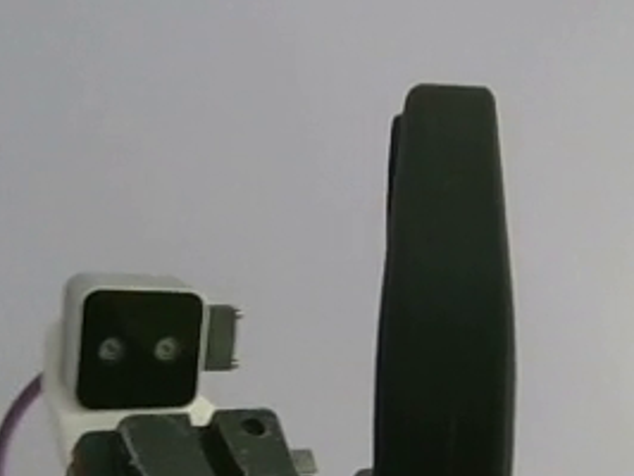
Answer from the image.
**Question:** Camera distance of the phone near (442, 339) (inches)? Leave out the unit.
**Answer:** 3.2

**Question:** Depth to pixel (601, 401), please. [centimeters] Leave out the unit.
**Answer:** 80.1

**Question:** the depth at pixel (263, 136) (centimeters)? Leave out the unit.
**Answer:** 73.6

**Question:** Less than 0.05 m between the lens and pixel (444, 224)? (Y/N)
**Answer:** N

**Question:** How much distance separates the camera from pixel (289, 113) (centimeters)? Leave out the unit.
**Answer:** 73.7

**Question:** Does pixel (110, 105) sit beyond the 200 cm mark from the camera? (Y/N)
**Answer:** N

